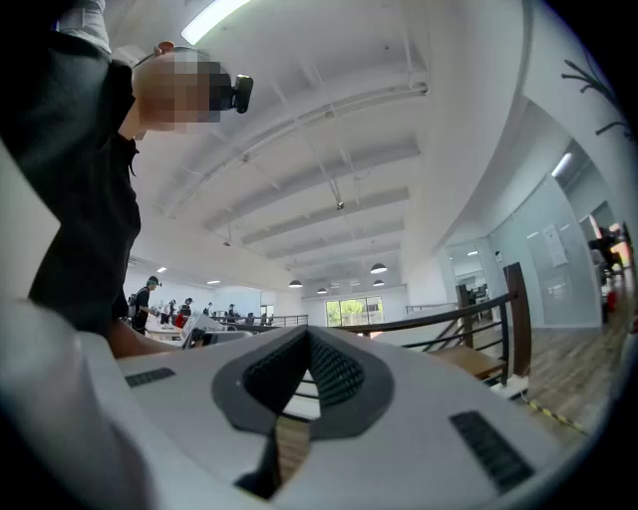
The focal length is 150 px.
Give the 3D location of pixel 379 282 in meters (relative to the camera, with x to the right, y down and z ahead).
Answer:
(2.896, 1.284, 6.262)

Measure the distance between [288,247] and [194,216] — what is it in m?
3.48

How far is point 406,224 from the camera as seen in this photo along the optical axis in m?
4.47

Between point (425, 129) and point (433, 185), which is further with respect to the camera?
point (433, 185)

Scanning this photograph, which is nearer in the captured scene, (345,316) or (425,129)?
(425,129)

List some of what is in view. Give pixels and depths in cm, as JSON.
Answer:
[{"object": "dark railing", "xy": [439, 319], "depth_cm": 102.3}]

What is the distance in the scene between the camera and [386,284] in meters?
6.32

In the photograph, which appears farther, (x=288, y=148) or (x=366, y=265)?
(x=366, y=265)

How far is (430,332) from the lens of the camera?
207.4cm

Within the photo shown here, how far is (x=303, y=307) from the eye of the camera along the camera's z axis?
22.135ft

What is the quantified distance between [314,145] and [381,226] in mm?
3647

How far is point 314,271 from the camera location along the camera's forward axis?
22.400 ft

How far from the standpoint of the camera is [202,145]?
1.75 metres

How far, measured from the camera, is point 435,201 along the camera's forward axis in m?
2.20

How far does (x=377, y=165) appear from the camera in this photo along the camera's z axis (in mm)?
2460

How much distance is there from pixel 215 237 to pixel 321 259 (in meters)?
4.23

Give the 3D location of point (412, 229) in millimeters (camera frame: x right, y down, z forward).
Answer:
(2938, -706, 3998)

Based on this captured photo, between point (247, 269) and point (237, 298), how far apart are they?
1.42m
